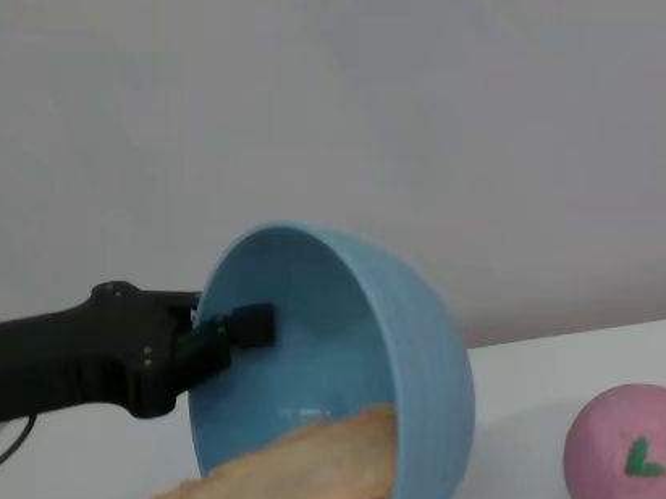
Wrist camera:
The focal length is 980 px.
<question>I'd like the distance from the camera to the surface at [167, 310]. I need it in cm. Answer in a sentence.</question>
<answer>I'd estimate 42.0 centimeters.</answer>
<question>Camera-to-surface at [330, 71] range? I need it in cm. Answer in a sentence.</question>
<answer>The camera is 54.9 centimeters from the surface at [330, 71].</answer>
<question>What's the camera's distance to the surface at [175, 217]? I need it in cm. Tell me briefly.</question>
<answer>Approximately 68.4 centimeters.</answer>
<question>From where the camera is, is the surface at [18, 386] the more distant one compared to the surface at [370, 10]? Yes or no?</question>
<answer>no</answer>
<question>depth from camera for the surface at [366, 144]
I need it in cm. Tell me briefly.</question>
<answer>Looks like 56.9 centimeters.</answer>
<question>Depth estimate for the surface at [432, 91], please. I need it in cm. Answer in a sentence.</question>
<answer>I'd estimate 52.7 centimeters.</answer>
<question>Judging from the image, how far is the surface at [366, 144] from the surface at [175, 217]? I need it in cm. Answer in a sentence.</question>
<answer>I'd say 17.7 centimeters.</answer>
